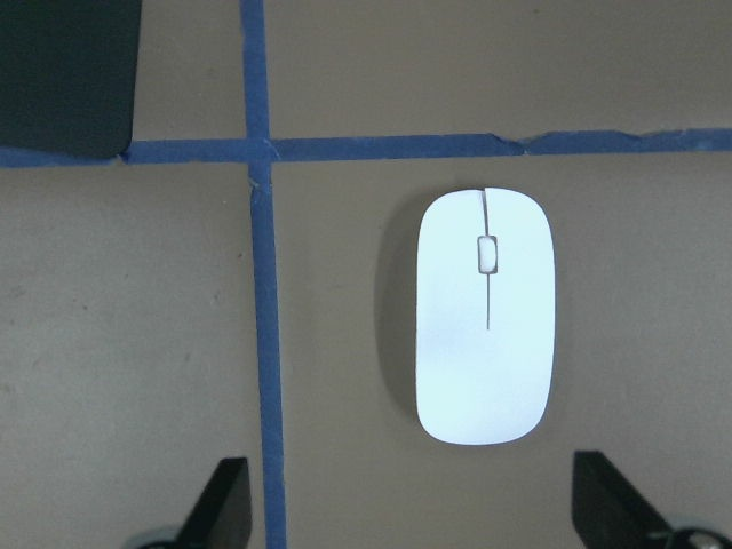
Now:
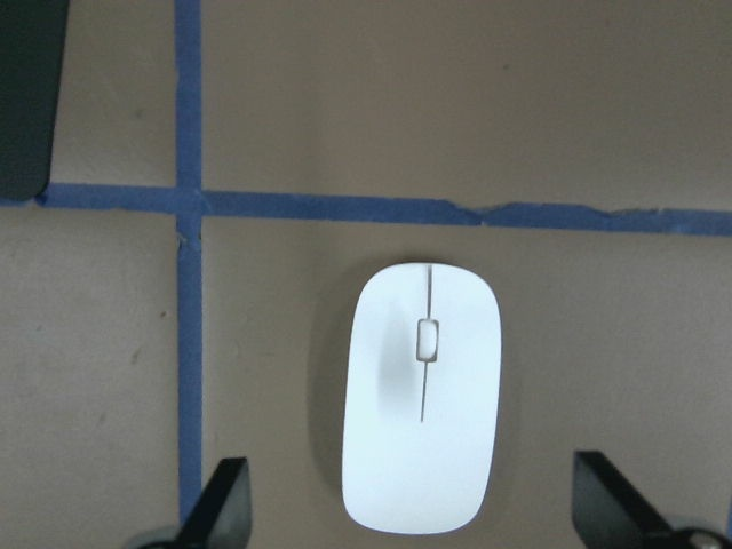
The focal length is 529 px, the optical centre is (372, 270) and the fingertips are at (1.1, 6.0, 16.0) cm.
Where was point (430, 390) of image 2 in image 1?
[493, 299]
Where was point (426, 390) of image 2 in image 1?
[489, 300]
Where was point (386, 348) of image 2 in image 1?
[449, 267]
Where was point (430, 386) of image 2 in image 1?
[493, 296]
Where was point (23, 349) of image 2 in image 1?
[112, 297]
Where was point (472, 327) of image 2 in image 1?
[527, 240]
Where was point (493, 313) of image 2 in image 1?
[544, 227]
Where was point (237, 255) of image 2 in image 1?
[305, 196]
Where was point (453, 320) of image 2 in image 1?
[509, 235]
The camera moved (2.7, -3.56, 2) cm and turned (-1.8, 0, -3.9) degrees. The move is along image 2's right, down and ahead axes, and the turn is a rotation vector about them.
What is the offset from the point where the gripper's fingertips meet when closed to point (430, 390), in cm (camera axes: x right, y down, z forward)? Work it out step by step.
Same point in image 1: (493, 299)
Lens distortion: small
Without the rotation = (493, 299) rotated by (1.8, 0, 3.9) degrees = (491, 291)
Parallax in y = 291 - 390 = -99 px
Pixels from centre = 291 - 270 = 21 px
Depth = (focal length · move down - pixels from centre · move ahead) / parallax = (529 · (-3.56) - 21 · 2) / (-99) = (-1883.24 - 42) / (-99) = -1925.24 / (-99) = 19.4 cm
Right of the camera = (x - centre x) · depth / focal length = (430 - 372) · 19.4 / 529 = 2.1 cm
Down from the camera = (y - centre y) · depth / focal length = (390 - 270) · 19.4 / 529 = 4.4 cm
Offset = (right, down, depth) - fingertips = (2.1, 4.4, 19.4) - (1.1, 6.0, 16.0) = (1.0, -1.6, 3.4) cm
Between the fingers? no
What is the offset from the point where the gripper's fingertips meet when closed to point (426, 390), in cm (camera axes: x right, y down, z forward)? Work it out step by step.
Same point in image 1: (489, 300)
Lens distortion: small
Without the rotation = (489, 300) rotated by (1.8, 0, 3.9) degrees = (487, 291)
Parallax in y = 291 - 390 = -99 px
Pixels from centre = 291 - 270 = 21 px
Depth = (focal length · move down - pixels from centre · move ahead) / parallax = (529 · (-3.56) - 21 · 2) / (-99) = (-1883.24 - 42) / (-99) = -1925.24 / (-99) = 19.4 cm
Right of the camera = (x - centre x) · depth / focal length = (426 - 372) · 19.4 / 529 = 2.0 cm
Down from the camera = (y - centre y) · depth / focal length = (390 - 270) · 19.4 / 529 = 4.4 cm
Offset = (right, down, depth) - fingertips = (2.0, 4.4, 19.4) - (1.1, 6.0, 16.0) = (0.9, -1.6, 3.4) cm
Between the fingers? no
